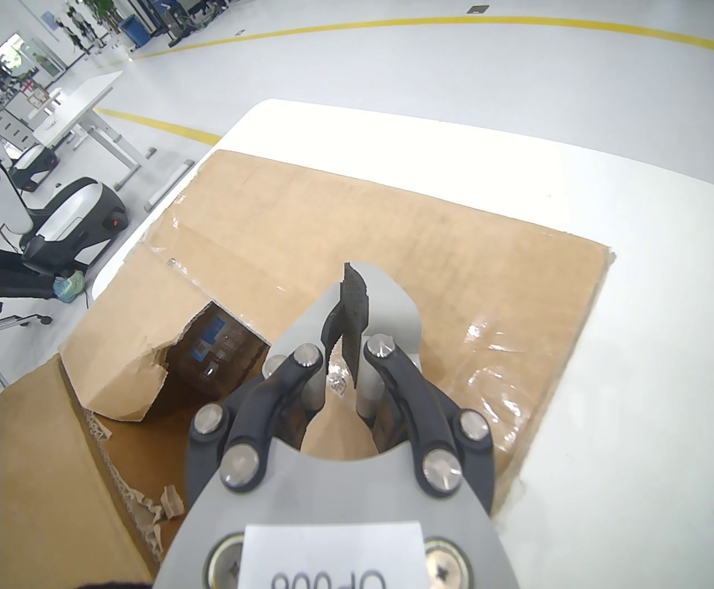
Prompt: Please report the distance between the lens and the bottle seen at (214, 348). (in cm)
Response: Looks like 28.6 cm.

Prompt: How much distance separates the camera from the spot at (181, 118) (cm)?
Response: Looks like 234.9 cm.

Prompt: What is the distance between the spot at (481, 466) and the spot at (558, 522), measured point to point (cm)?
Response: Straight line: 22.5 cm.

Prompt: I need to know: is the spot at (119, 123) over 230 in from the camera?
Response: nope

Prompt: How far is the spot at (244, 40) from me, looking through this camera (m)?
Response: 2.750 m from the camera.

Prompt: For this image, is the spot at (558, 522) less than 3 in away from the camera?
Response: nope

